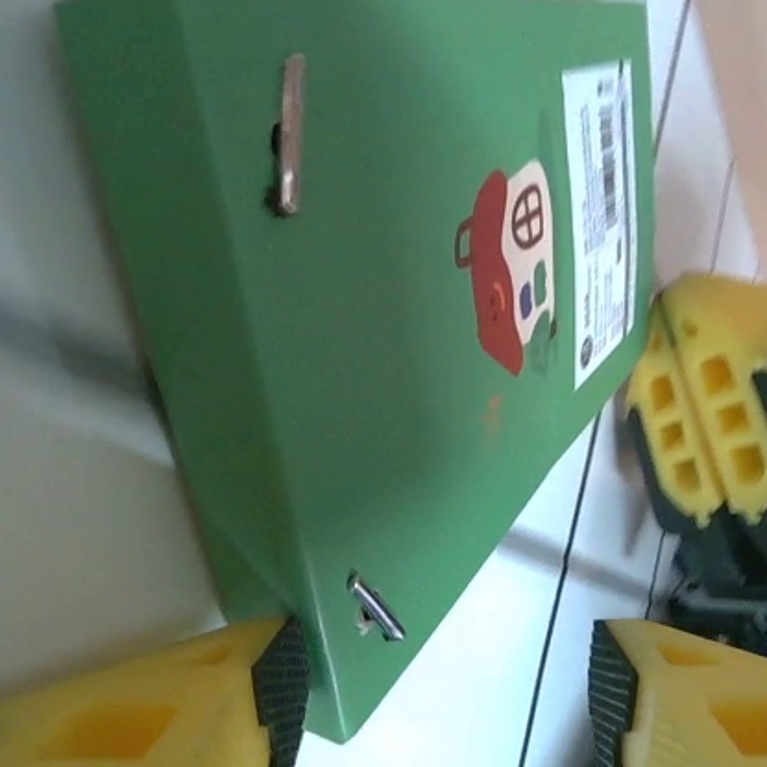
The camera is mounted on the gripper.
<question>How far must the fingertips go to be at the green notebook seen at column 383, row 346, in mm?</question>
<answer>40 millimeters</answer>
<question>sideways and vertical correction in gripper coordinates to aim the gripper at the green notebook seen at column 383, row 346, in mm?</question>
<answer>left: 8 millimeters, then up: 35 millimeters</answer>
